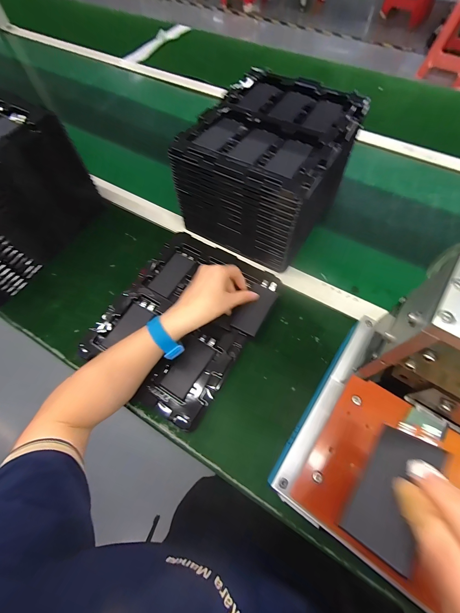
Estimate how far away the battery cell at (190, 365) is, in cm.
40.7
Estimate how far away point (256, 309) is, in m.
0.431
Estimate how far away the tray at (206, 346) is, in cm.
43.7
